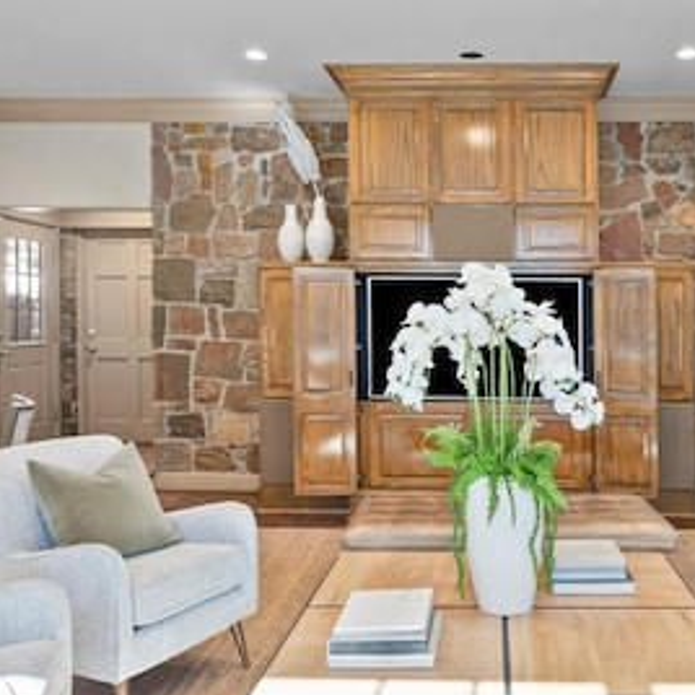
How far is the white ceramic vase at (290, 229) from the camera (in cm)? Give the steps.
Edges: (290, 203), (290, 263)
True size ≈ 37.6 cm
Size in the image = 263 - 203 = 60 px
Focal length ≈ 880 px
Distance = focal length * true size / size in the image = 880 * 37.6 / 60 = 551.5 cm
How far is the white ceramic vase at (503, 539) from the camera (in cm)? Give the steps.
Edges: (503, 482), (503, 617)
True size ≈ 35.8 cm
Size in the image = 617 - 482 = 135 px
Distance = focal length * true size / size in the image = 880 * 35.8 / 135 = 233.4 cm
